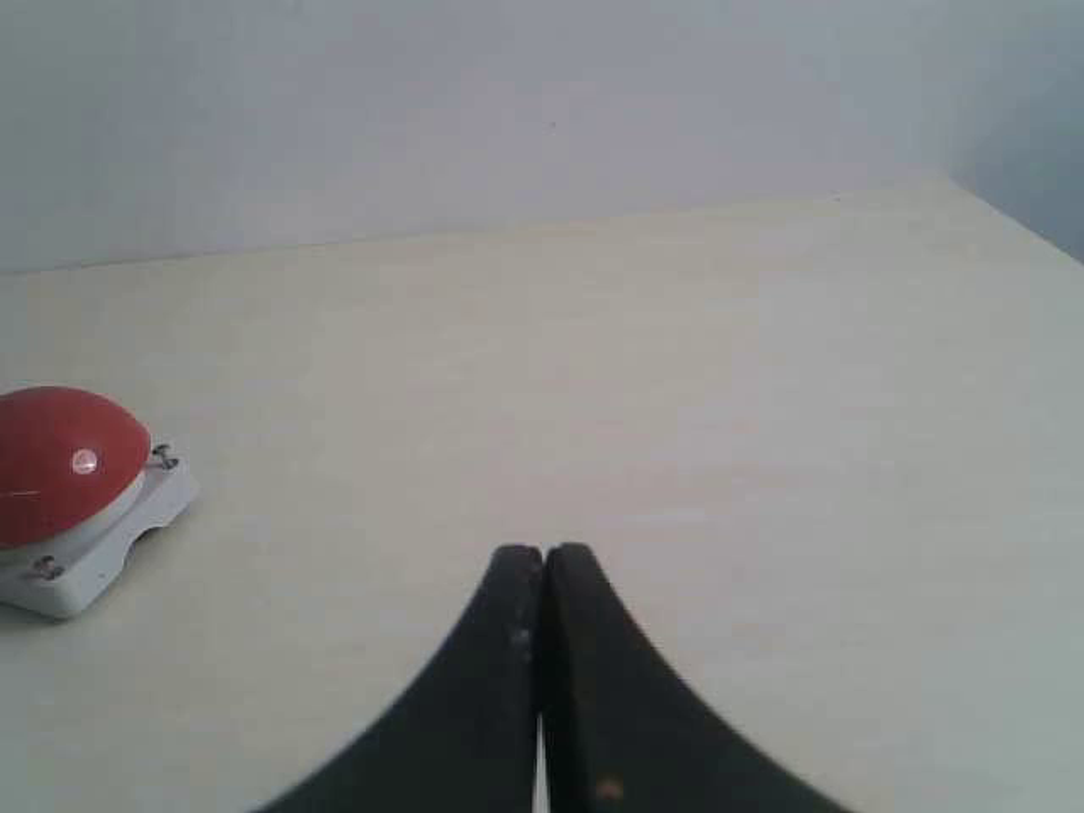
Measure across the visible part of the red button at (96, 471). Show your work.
Physical size ≈ 9.0 cm
Edge pixels: (96, 393), (96, 602)
Size in the image = 602 - 393 = 209 px
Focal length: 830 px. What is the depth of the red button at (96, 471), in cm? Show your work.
Distance from the camera = focal length * physical size / size in the image = 830 * 9.0 / 209 = 35.7 cm
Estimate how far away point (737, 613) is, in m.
0.339
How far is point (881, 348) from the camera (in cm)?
50.0
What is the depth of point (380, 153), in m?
0.640
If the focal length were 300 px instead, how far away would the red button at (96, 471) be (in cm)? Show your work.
Distance from the camera = focal length * physical size / size in the image = 300 * 9.0 / 209 = 12.9 cm
